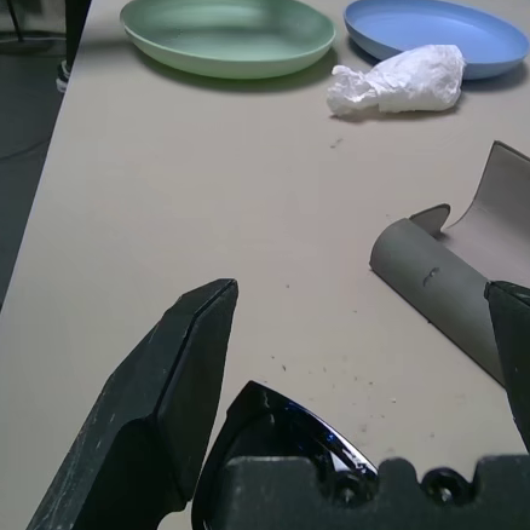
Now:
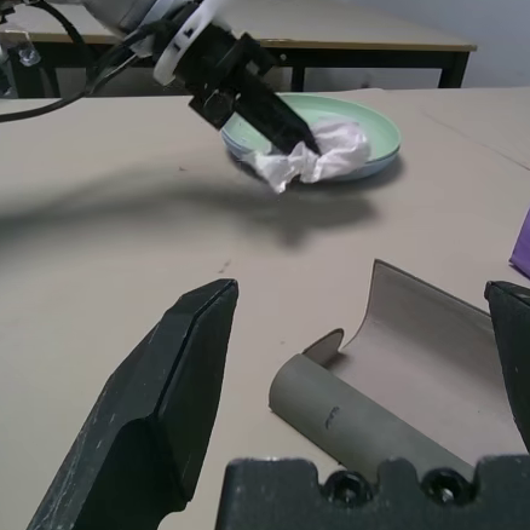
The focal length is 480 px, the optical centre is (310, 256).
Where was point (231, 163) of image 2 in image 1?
[351, 51]
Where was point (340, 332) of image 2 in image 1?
[446, 208]
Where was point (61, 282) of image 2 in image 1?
[186, 136]
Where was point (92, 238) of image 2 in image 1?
[214, 103]
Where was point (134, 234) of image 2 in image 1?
[253, 103]
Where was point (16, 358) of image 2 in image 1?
[148, 191]
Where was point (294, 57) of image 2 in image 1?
out of view
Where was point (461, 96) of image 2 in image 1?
out of view
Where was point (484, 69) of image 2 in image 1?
out of view
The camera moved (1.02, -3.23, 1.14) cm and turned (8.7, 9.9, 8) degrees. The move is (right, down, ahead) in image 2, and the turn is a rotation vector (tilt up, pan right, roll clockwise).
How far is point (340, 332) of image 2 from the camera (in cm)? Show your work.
Match in image 1: (446, 208)
Lens distortion: small
With the camera's turn undone = (446, 208) rotated by (-8.7, -9.9, -8) degrees = (357, 269)
Shift in y = 269 - 332 = -63 px
Pixels from centre = 269 - 256 = 13 px
Depth = (focal length · move down - pixels from centre · move ahead) / shift = (480 · (-3.23) - 13 · 1.14) / (-63) = (-1550.4 - 14.82) / (-63) = -1565.22 / (-63) = 24.8 cm
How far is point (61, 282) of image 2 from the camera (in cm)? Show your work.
Match in image 1: (186, 136)
Lens distortion: small
With the camera's turn undone = (186, 136) rotated by (-8.7, -9.9, -8) degrees = (85, 231)
Shift in y = 231 - 282 = -51 px
Pixels from centre = 231 - 256 = -25 px
Depth = (focal length · move down - pixels from centre · move ahead) / shift = (480 · (-3.23) - (-25) · 1.14) / (-51) = (-1550.4 - (-28.5)) / (-51) = -1521.9 / (-51) = 29.8 cm
